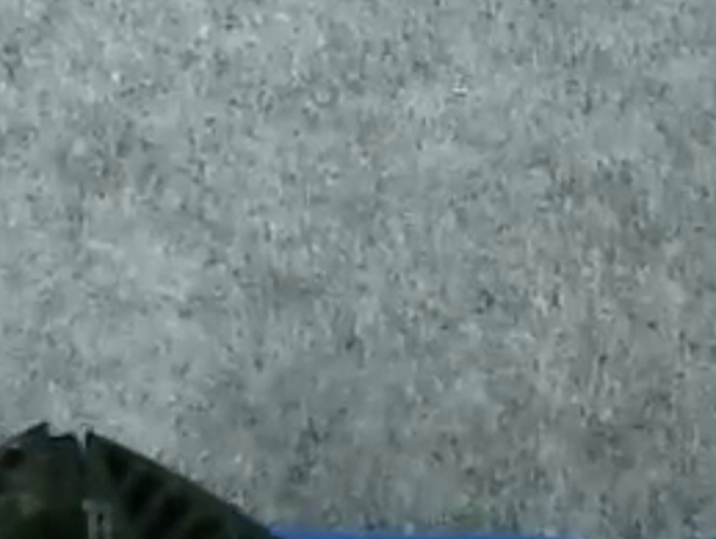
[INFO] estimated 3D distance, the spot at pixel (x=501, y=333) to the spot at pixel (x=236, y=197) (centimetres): 4.6
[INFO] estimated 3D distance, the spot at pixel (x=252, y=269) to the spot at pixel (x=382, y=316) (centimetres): 2.1
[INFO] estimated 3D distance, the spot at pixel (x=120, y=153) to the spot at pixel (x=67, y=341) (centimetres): 3.1
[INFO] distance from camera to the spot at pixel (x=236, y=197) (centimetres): 19.0
